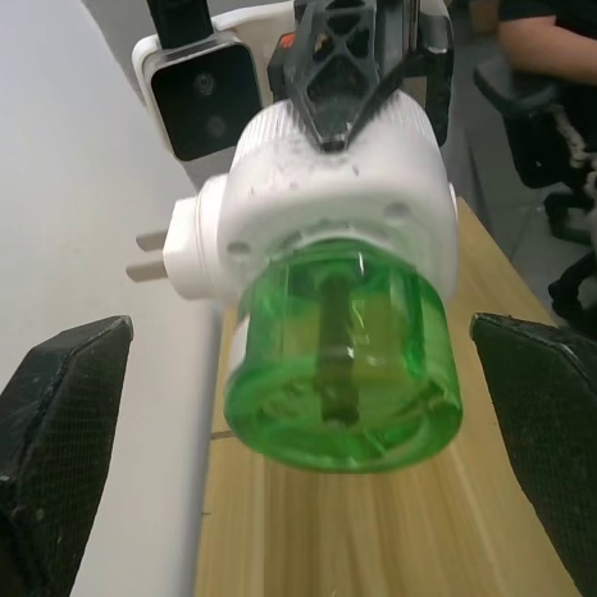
A grasp on the green liquid bottle requires a jaw opening of about 0.040 metres.
Measured from the camera, the green liquid bottle is 0.085 metres away.
